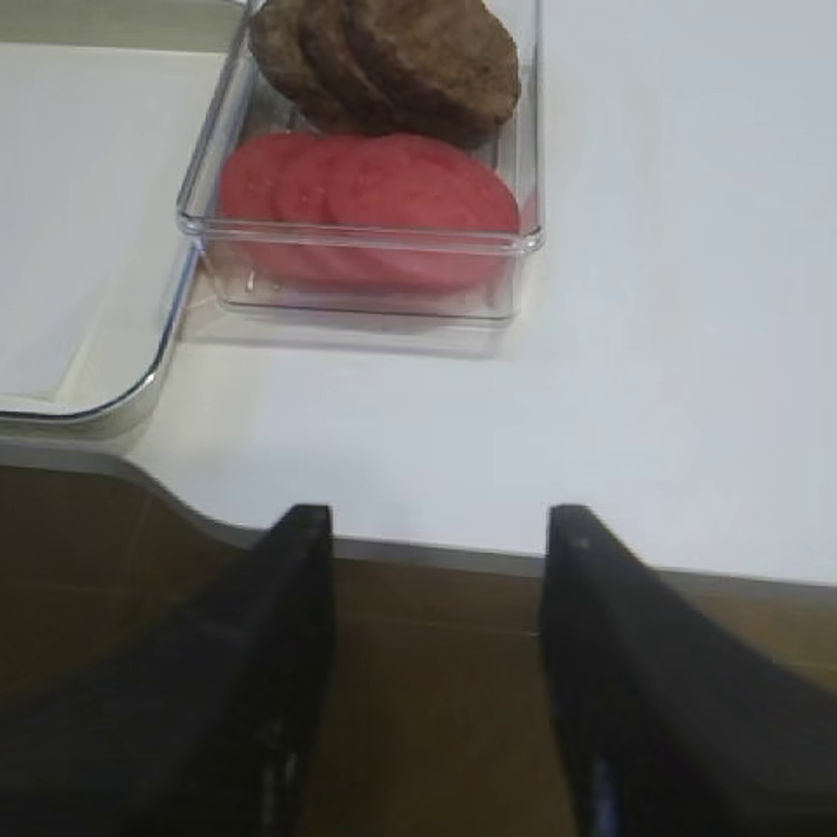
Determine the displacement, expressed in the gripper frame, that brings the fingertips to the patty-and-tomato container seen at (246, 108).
0.081 meters to the left, 0.053 meters up, 0.283 meters forward
